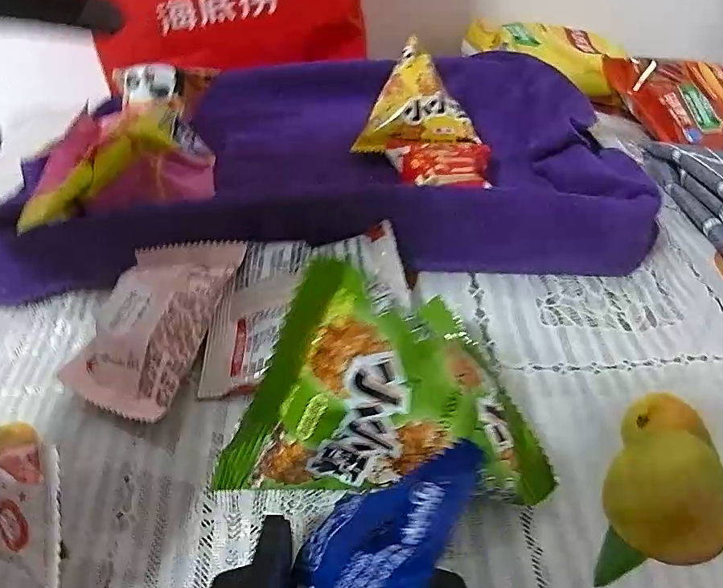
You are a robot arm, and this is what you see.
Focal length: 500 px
**Question:** Which one is more in the foreground, point x=513, y=59 or point x=540, y=160?
**Answer:** The closer one is point x=540, y=160.

**Question:** depth from camera for point x=408, y=209
(in millimetres) A rough figure will do.
**Answer:** I'd say 191 mm.

**Question:** How much distance separates the camera from point x=709, y=462, in millimetres? A rough figure will do.
**Answer:** Around 133 mm.

**Question:** If I'm looking through this camera, how far away is point x=241, y=102, in millimetres? A rough figure will do.
**Answer:** Point x=241, y=102 sits about 345 mm away.

**Question:** Relative to point x=330, y=316, how far back does point x=515, y=155 sit, in millimetres? A rough figure will do.
**Answer:** Depth difference is 172 mm.

**Question:** What's the straight distance from point x=709, y=462 over to point x=330, y=316, in millimetres? A rough figure will do.
**Answer:** 139 mm

**Question:** What's the distance between point x=241, y=102 and point x=540, y=160, in millimetres? A rough figure will do.
**Answer:** Straight line: 213 mm.

